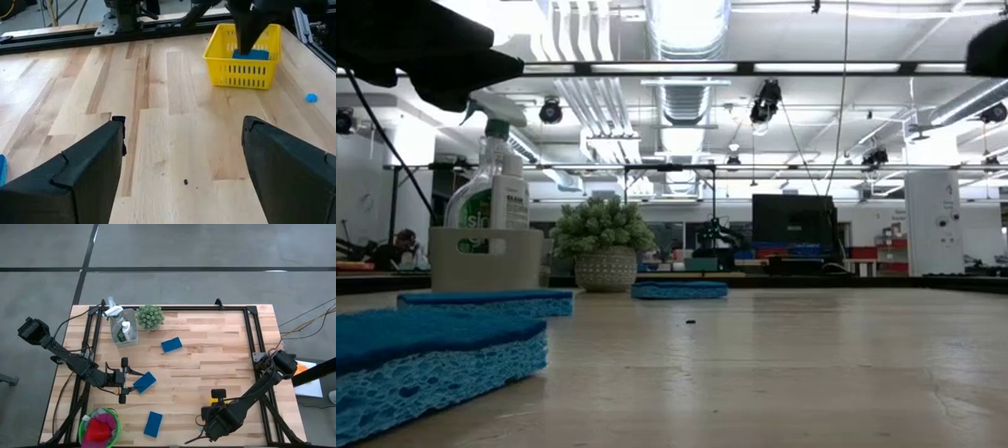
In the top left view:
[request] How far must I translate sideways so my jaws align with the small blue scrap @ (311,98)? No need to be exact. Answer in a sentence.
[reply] The side-to-side move that centers the gripper on the small blue scrap @ (311,98) is 0.21 meters to the right.
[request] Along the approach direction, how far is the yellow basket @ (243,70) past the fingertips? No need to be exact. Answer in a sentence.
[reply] Ignoring sideways offset, the yellow basket @ (243,70) is ahead of the fingertips along the tool axis by 0.31 meters.
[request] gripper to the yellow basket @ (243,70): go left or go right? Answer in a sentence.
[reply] From the hand's current position, the yellow basket @ (243,70) is to the right.
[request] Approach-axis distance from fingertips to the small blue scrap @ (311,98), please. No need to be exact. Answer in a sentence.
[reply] To be level with the small blue scrap @ (311,98), the gripper must still advance 0.27 meters.
